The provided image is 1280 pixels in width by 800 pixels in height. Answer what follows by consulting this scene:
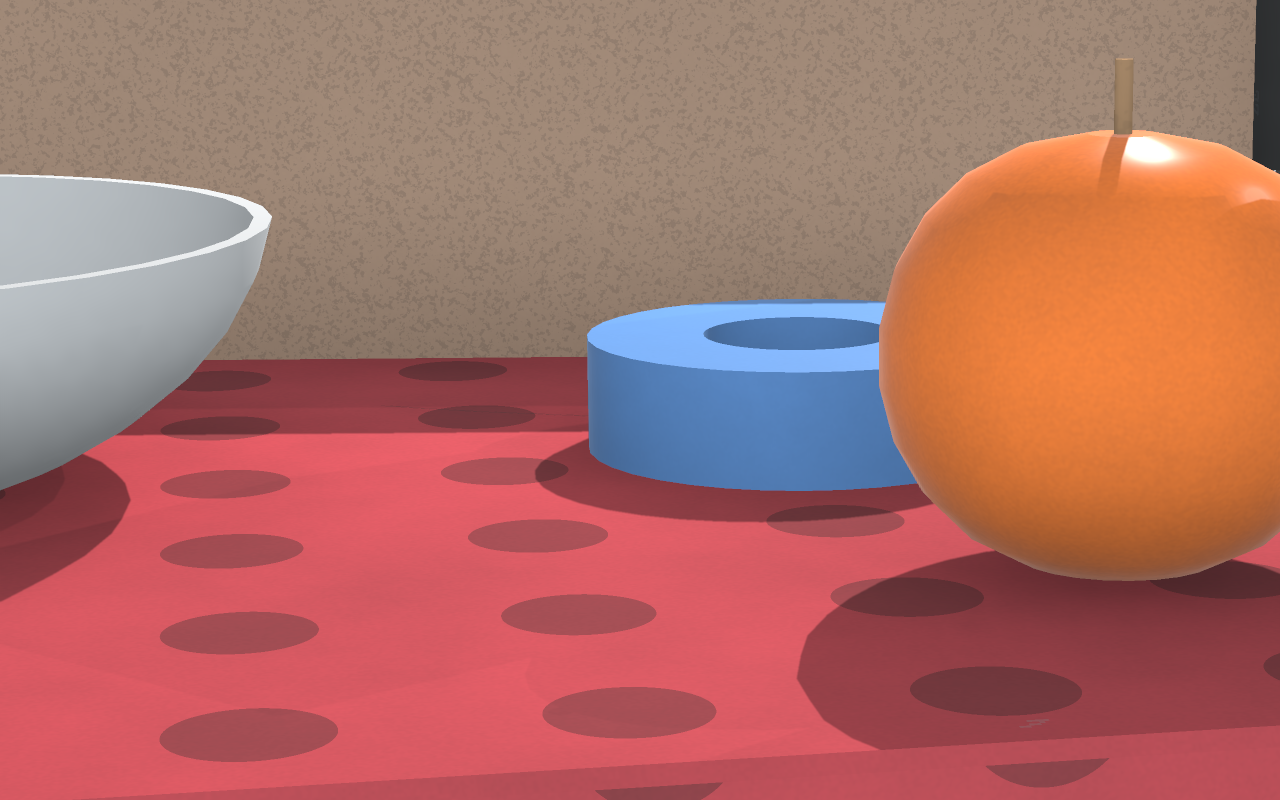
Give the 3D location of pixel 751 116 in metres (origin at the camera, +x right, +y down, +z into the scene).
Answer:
(0.022, -0.055, 0.583)

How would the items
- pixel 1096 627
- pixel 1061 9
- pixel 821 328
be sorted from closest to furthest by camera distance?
pixel 1096 627 < pixel 821 328 < pixel 1061 9

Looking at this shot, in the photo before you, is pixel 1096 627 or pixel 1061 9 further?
pixel 1061 9

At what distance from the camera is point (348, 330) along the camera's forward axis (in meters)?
0.59

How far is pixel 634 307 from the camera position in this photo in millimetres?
591

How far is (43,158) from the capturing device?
588 mm

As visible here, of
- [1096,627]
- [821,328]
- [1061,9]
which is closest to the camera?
[1096,627]

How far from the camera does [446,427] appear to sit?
52.7cm

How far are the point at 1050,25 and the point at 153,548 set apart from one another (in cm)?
22.2

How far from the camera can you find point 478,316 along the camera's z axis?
0.59 metres

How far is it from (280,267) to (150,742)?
249 mm

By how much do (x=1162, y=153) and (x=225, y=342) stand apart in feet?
0.81

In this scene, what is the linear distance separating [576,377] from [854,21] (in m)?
0.09

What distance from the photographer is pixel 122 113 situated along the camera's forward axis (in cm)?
58.6

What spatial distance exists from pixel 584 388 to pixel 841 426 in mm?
97

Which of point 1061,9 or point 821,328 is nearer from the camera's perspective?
point 821,328

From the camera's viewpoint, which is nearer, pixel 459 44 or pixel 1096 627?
pixel 1096 627

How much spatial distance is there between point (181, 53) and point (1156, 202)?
0.25m

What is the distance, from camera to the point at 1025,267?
0.39m

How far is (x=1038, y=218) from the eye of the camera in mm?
395

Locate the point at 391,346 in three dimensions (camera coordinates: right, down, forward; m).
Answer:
(-0.049, -0.011, 0.593)

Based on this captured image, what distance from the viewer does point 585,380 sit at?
56.8cm

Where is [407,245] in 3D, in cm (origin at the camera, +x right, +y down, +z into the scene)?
(-4.5, -3.0, 58.9)
